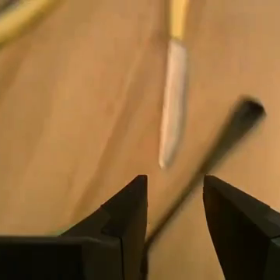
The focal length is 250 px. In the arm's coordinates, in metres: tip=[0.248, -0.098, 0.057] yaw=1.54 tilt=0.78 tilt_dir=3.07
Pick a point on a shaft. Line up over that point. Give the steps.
Shaft: at (158, 229)
Spot straight below the gripper: (157, 213)
Error right in the image ≈ 0.001 m
Error up in the image ≈ -0.011 m
Image right, in the arm's axes = (cos(yaw), sin(yaw)) = (cos(1.54), sin(1.54)) = (0.031, 1.000)
Image up, in the arm's axes = (-sin(yaw), cos(yaw)) = (-1.000, 0.031)
Move = error right × image right + error up × image up = 0.001 × (0.031, 1.000) + (-0.011) × (-1.000, 0.031) = (0.011, 0.001) m
New position = tip + move = (0.248, -0.098) + (0.011, 0.001) = (0.259, -0.097) m
Length of the move = √(0.011² + 0.001²) = 0.011 m
Already lined up (within 0.02 m)? 0.011 < 0.02, so yes
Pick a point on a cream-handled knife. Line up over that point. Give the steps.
Cream-handled knife: at (171, 102)
Spot straight below the gripper: (157, 213)
Error right in the image ≈ 0.013 m
Error up in the image ≈ 0.089 m
Image right, in the arm's axes = (cos(yaw), sin(yaw)) = (cos(1.54), sin(1.54)) = (0.031, 1.000)
Image up, in the arm's axes = (-sin(yaw), cos(yaw)) = (-1.000, 0.031)
Move = error right × image right + error up × image up = 0.013 × (0.031, 1.000) + 0.089 × (-1.000, 0.031) = (-0.089, 0.016) m
New position = tip + move = (0.248, -0.098) + (-0.089, 0.016) = (0.159, -0.082) m
Length of the move = √((-0.089)² + 0.016²) = 0.090 m
Already lined up (within 0.02 m)? 0.090 ≥ 0.02, so no
